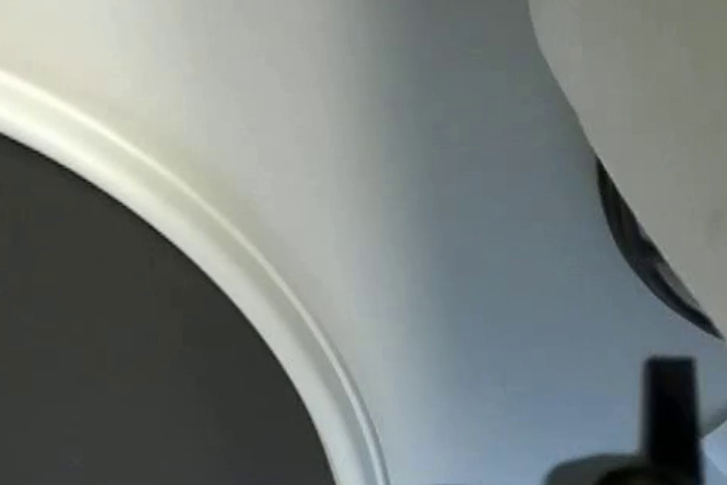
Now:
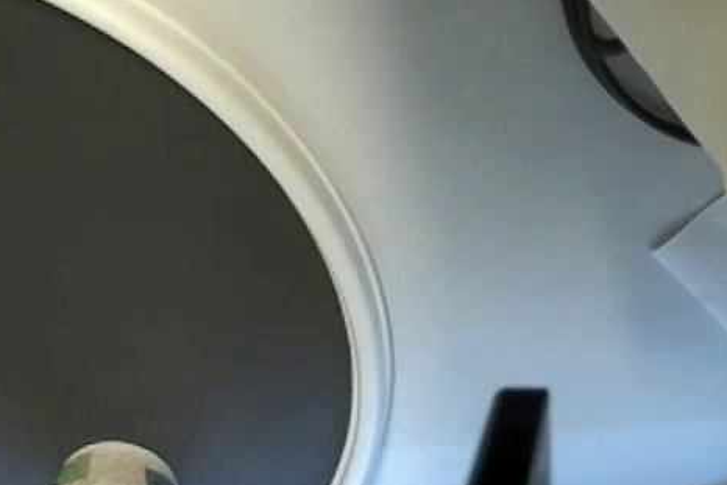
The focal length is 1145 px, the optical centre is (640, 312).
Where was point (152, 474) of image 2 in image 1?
out of view
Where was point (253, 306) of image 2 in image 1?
out of view
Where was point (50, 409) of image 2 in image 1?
out of view
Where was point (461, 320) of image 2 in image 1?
out of view
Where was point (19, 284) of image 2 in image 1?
out of view
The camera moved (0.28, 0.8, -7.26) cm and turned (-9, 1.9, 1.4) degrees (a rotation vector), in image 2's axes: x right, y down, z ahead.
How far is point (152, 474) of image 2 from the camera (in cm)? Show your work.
Match in image 1: out of view, so can't triangulate
Depth by eye ~ 59.7 cm
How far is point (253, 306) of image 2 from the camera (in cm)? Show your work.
Match in image 1: out of view, so can't triangulate
Depth by eye ~ 57.0 cm
